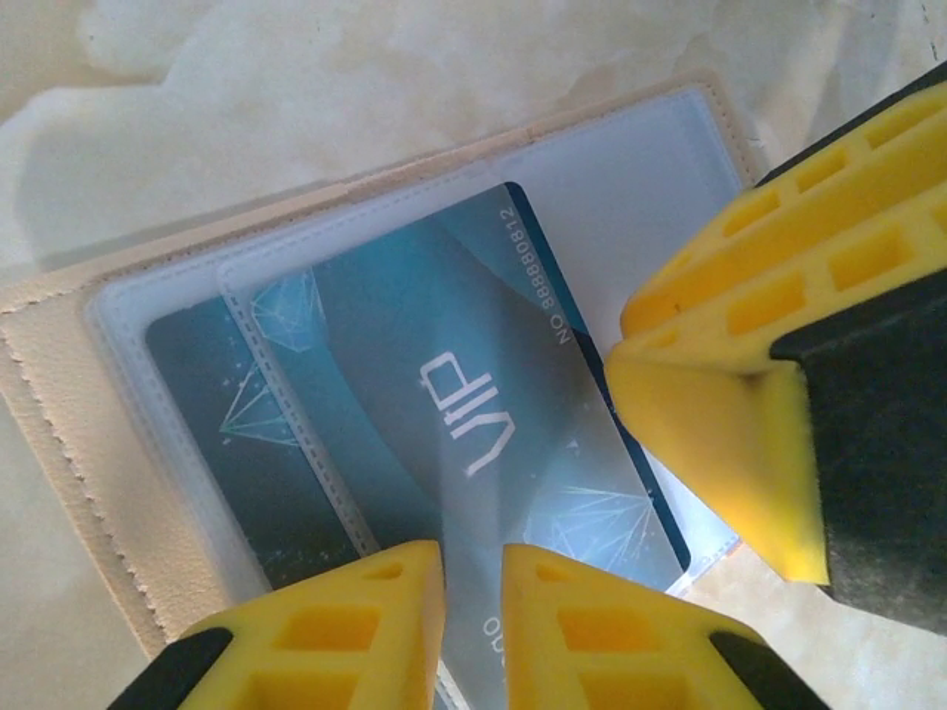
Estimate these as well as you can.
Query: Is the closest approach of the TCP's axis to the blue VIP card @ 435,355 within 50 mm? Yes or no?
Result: yes
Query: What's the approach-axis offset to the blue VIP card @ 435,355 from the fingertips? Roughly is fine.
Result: approx. 2 cm
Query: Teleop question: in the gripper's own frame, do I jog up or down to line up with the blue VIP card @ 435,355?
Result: up
